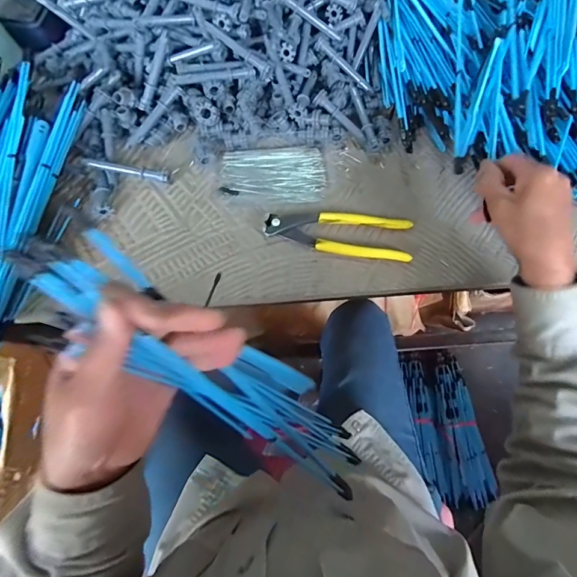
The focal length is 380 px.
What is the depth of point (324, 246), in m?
0.428
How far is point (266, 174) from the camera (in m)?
0.467
